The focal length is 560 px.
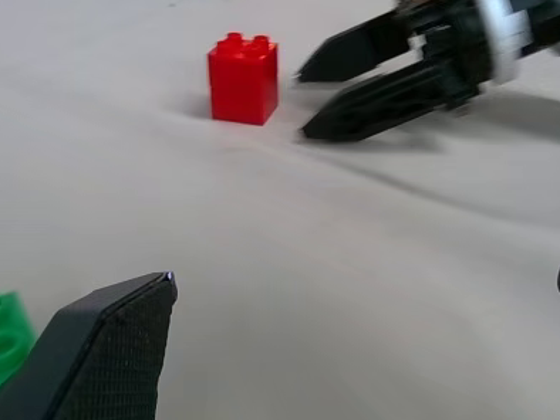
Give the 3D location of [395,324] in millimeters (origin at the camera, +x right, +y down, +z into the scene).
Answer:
(40, 40, 190)

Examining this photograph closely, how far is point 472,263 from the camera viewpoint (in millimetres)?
218

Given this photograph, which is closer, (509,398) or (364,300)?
(509,398)

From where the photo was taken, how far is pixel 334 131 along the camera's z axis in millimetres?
297

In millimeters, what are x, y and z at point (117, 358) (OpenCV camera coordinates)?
(-22, 20, 76)

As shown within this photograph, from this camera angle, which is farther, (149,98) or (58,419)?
(149,98)

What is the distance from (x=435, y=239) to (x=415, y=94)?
84 mm

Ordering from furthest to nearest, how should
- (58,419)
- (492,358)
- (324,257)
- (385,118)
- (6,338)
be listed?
(385,118)
(324,257)
(492,358)
(6,338)
(58,419)

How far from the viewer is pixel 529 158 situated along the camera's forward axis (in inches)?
11.43

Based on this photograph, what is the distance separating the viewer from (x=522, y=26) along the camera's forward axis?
10.78 inches

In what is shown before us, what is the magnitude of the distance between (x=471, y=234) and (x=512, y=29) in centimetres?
10.4

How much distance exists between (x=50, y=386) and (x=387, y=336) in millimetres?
139

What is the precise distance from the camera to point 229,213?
0.25 metres

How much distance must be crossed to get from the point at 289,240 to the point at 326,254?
0.057ft

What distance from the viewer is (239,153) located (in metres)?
0.29

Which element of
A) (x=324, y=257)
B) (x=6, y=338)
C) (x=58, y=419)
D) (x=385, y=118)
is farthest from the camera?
(x=385, y=118)

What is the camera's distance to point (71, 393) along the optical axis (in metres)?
0.06

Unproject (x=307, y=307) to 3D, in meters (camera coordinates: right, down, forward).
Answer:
(0.010, 0.035, 0.198)

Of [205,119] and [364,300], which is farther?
[205,119]

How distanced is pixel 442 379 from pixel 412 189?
0.372ft

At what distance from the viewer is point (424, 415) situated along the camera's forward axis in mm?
158

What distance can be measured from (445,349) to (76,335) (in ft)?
0.45

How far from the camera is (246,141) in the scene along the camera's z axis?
1.004 ft
